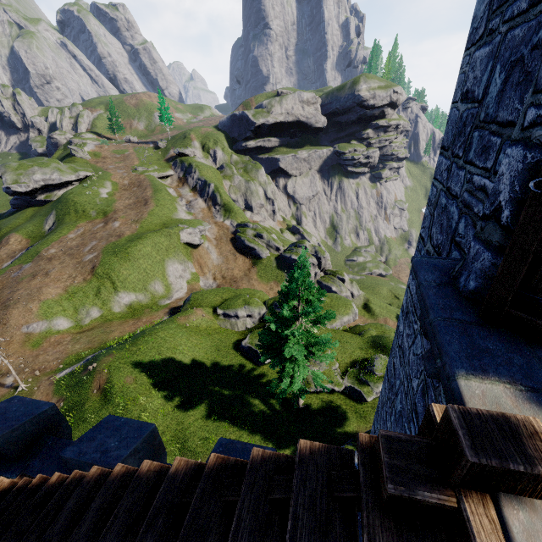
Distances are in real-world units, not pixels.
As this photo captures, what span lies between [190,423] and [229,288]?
15.9 m

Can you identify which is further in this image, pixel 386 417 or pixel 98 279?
pixel 98 279

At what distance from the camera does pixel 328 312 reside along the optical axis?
16859mm

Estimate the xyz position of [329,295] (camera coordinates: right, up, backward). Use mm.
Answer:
(6858, -2911, -31578)

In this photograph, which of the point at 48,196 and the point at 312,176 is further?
the point at 312,176

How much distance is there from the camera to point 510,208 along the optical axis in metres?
1.85

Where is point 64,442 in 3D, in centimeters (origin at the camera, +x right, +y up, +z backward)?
(-515, -428, -676)

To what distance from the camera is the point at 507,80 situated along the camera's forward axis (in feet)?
8.09

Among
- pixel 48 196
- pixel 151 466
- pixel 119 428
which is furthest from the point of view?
pixel 48 196

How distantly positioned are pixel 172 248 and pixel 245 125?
44.1 metres

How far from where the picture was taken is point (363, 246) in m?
73.5

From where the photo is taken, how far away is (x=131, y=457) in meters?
5.80

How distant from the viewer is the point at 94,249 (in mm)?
35406

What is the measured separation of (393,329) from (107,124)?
8023 centimetres

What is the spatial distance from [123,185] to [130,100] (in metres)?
46.8

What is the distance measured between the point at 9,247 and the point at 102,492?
5404 centimetres

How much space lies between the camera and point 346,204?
75.7 m

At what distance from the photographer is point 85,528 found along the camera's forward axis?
2104mm

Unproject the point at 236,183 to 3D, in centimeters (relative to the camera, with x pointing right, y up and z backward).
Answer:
(-775, 1981, -6125)

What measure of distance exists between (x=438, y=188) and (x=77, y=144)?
253 feet

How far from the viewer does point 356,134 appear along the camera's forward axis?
7331cm

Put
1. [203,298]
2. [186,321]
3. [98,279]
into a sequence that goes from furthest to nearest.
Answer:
[98,279] → [203,298] → [186,321]
